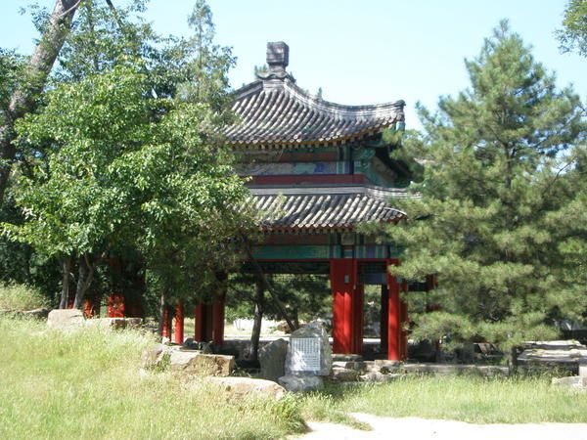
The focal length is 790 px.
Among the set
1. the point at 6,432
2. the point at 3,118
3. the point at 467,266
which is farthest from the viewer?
the point at 3,118

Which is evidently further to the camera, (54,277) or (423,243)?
(54,277)

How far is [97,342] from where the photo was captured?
40.8ft

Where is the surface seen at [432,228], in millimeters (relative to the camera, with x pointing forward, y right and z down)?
(16125, 2832, 169)

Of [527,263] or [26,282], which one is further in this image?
[26,282]

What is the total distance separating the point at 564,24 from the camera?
19047mm

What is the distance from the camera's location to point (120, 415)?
30.1 ft

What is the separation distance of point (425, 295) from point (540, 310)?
7.76 ft

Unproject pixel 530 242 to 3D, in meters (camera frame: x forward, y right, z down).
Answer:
(15.25, 4.56, 0.44)

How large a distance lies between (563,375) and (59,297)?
42.5 feet

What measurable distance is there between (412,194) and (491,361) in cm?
682

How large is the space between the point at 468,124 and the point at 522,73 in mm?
1474

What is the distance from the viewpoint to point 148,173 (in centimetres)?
1412

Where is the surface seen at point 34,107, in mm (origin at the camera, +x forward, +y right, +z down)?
(18891, -6159, -2689)

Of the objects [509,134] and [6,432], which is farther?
[509,134]

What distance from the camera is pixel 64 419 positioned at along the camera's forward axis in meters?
8.78

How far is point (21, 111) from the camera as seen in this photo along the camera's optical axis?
61.0ft

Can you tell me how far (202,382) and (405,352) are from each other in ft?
33.5

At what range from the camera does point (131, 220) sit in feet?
49.2

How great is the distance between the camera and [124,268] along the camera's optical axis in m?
20.5

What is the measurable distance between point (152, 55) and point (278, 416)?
36.7 feet

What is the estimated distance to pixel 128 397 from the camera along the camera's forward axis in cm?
1005

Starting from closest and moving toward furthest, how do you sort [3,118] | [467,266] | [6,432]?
1. [6,432]
2. [467,266]
3. [3,118]
